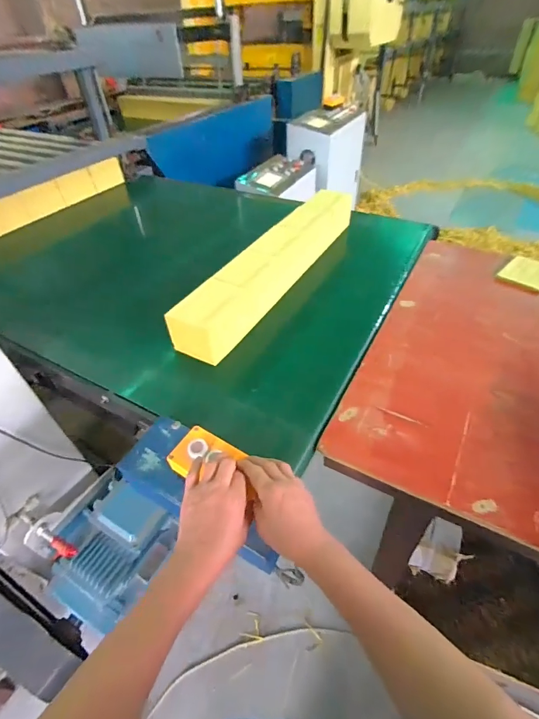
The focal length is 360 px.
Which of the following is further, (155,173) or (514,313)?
(155,173)

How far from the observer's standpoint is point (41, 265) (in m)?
1.628

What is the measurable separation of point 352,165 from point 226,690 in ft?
8.927

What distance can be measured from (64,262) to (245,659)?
5.703ft

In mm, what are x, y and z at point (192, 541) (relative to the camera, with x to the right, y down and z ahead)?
(-88, 208, 417)

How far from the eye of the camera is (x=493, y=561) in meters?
0.931

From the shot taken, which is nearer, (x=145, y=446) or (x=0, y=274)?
(x=145, y=446)

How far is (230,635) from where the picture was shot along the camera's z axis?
1.143 metres

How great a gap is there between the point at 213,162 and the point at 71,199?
124.7 cm

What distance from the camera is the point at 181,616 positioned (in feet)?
1.243

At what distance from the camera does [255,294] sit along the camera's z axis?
0.874 meters

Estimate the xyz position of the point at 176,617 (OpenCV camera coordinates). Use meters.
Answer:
(-0.096, 0.267, 0.376)

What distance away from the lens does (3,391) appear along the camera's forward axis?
799 millimetres

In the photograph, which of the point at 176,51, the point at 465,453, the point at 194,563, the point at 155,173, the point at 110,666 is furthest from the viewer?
the point at 176,51

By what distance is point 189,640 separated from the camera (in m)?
1.128

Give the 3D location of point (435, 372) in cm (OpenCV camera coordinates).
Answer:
(35.3, 2.7, 77.3)

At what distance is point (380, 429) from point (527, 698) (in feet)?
2.480

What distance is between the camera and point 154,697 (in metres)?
1.033

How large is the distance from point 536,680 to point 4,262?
2140 mm

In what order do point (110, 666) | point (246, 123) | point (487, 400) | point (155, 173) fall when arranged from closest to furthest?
point (110, 666), point (487, 400), point (155, 173), point (246, 123)

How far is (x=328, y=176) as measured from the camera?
2201 mm

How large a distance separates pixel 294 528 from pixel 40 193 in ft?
5.251

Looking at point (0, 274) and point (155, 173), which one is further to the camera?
point (155, 173)
